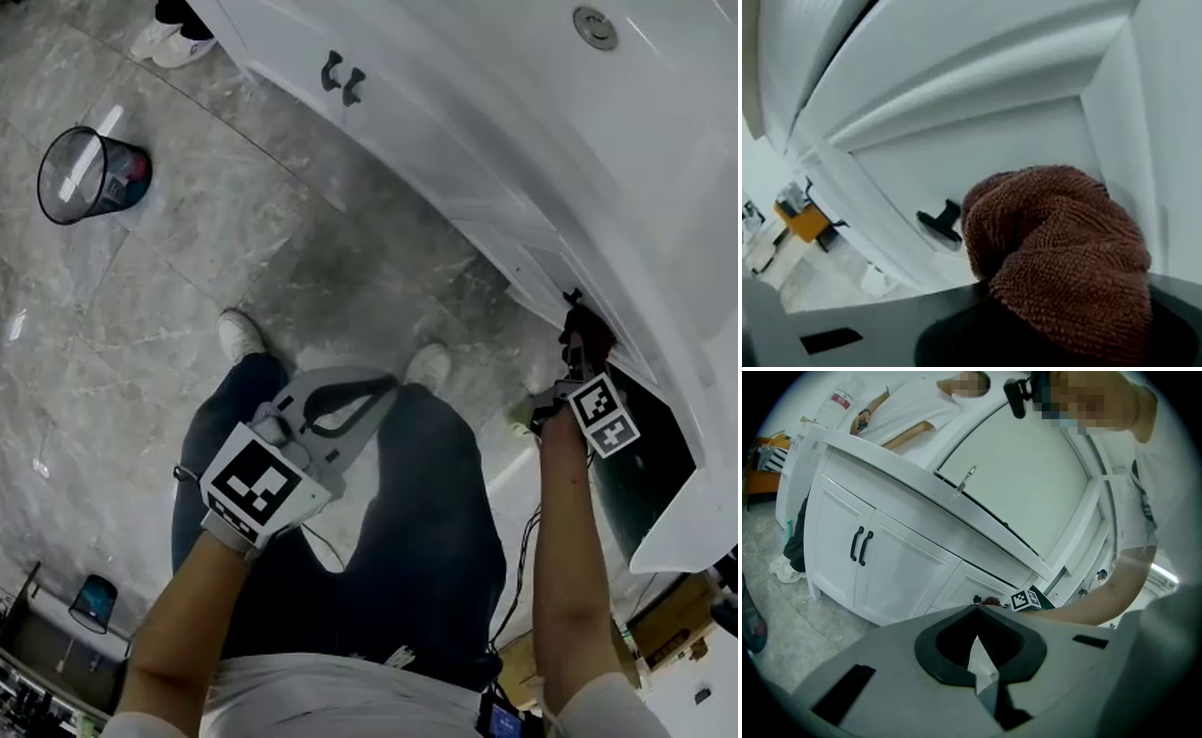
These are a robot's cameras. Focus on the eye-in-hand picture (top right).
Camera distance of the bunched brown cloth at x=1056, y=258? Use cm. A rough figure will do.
7 cm
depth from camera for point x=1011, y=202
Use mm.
81 mm
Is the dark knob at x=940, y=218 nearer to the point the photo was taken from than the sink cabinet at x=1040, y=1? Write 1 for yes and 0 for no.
0
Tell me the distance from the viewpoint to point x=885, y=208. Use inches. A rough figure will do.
9 in
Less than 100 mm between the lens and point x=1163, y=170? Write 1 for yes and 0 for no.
1
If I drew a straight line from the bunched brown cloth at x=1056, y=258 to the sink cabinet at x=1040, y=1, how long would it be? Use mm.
69 mm
